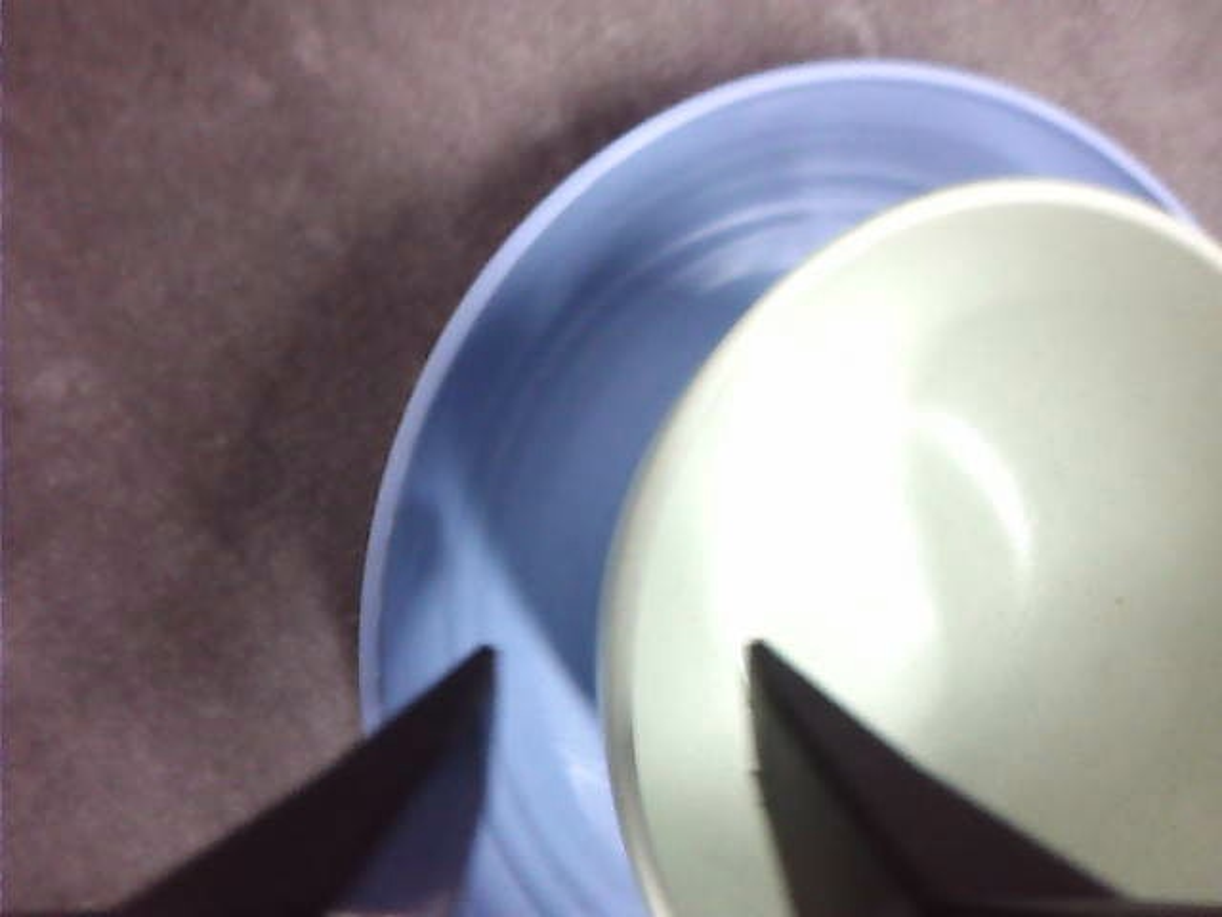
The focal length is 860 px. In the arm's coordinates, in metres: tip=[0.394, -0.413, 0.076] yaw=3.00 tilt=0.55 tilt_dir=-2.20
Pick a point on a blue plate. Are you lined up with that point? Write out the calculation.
Blue plate: at (562, 362)
Where the gripper would land: (574, 645)
Error right in the picture ≈ -0.004 m
Error up in the picture ≈ 0.051 m
Picture right, in the arm's axes = (cos(yaw), sin(yaw)) = (cos(3.00), sin(3.00)) = (-0.990, 0.141)
Picture up, in the arm's axes = (-sin(yaw), cos(yaw)) = (-0.141, -0.990)
Move = error right × picture right + error up × picture up = -0.004 × (-0.990, 0.141) + 0.051 × (-0.141, -0.990) = (-0.003, -0.051) m
New position = tip + move = (0.394, -0.413) + (-0.003, -0.051) = (0.391, -0.464) m
Length of the move = √((-0.003)² + (-0.051)²) = 0.051 m
Lined up (within 0.02 m)? 0.051 ≥ 0.02, so no
